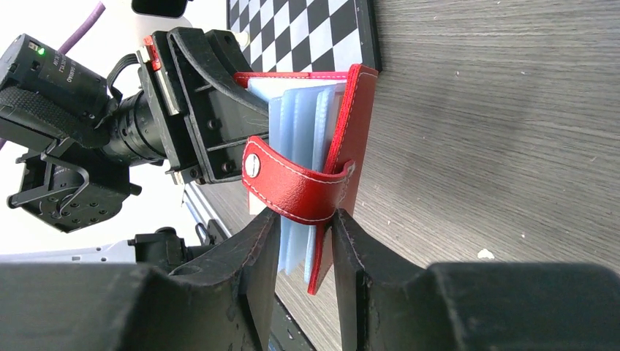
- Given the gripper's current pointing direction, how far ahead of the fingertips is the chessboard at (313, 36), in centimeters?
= 25.8
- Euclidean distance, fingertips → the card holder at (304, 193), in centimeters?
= 3.4
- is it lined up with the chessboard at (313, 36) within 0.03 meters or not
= Nope
